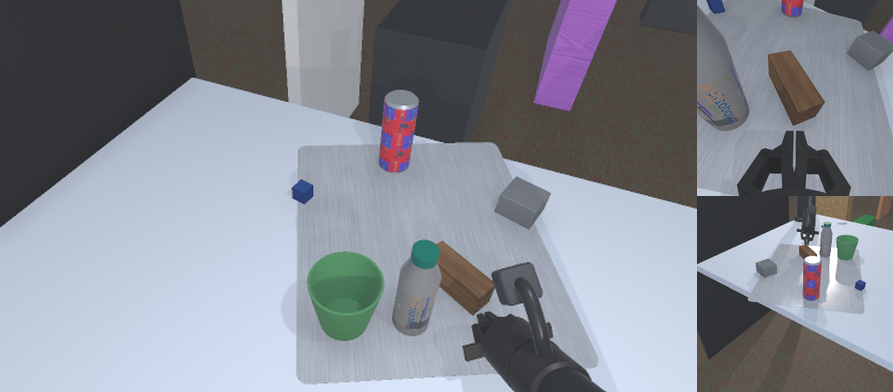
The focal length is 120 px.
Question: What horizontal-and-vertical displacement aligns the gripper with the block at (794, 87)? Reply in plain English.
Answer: Correction is 0.1 cm left and 4.0 cm up.

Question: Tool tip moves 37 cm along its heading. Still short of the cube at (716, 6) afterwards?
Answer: no

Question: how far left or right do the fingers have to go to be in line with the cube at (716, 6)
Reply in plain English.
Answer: Maybe 16.9 cm left.

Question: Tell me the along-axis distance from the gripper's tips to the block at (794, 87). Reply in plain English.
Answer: About 3.8 cm, forward only.

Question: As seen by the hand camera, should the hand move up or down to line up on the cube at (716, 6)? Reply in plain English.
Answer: Looks like up.

